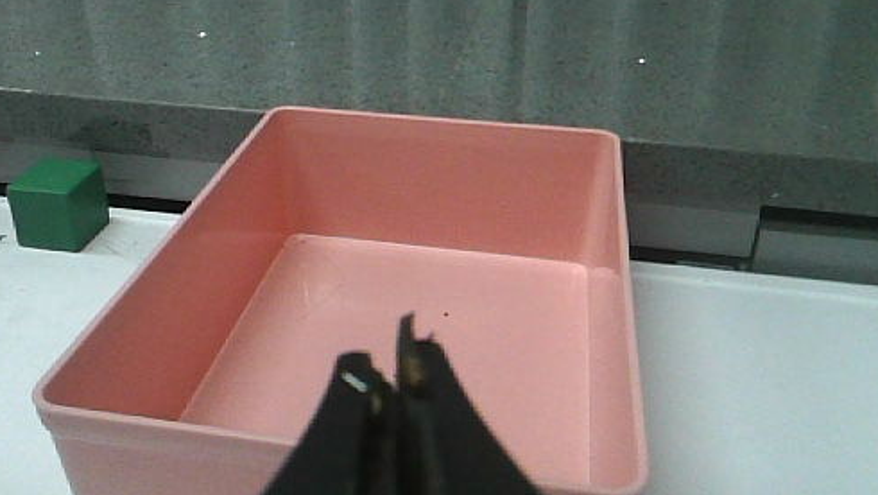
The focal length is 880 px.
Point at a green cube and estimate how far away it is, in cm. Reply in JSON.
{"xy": [56, 199], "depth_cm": 62.2}
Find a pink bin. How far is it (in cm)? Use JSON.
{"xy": [343, 221], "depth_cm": 63.8}
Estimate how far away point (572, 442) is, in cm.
46.7
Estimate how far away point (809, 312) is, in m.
0.575
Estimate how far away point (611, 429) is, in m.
0.394
